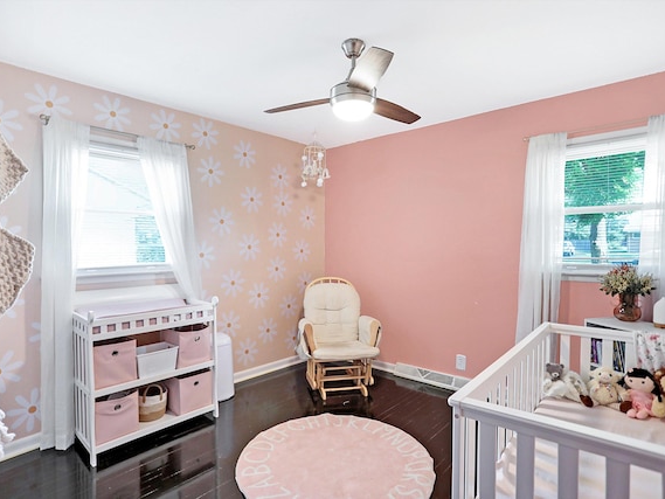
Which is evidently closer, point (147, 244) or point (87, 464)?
point (87, 464)

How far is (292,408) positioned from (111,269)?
1.69m

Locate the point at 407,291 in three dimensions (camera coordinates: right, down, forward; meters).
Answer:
(0.72, 0.40, 3.69)

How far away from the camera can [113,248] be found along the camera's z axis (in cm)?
280

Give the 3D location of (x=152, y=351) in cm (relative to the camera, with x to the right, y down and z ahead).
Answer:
(-131, 74, 281)

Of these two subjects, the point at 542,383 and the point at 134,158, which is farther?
the point at 134,158

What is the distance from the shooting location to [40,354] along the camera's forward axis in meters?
2.44

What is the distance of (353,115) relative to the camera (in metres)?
1.99

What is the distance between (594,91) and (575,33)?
2.87 feet

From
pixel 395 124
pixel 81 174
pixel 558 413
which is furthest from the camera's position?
pixel 395 124

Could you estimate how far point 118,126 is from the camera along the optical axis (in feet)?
9.05

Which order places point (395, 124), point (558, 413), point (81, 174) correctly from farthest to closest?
point (395, 124)
point (81, 174)
point (558, 413)

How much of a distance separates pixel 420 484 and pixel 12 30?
312 cm

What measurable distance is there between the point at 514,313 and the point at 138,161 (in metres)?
3.10

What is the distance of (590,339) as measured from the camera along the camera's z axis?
234 cm

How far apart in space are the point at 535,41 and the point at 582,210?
1.30m

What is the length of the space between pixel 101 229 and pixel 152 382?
113 centimetres

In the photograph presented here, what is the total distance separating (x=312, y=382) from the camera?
3354 mm

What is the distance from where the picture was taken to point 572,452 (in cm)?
113

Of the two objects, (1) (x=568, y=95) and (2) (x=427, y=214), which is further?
(2) (x=427, y=214)

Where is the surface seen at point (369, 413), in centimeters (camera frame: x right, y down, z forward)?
(28, 123, 290)

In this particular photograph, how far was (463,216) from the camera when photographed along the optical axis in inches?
130

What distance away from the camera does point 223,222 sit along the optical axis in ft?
11.2
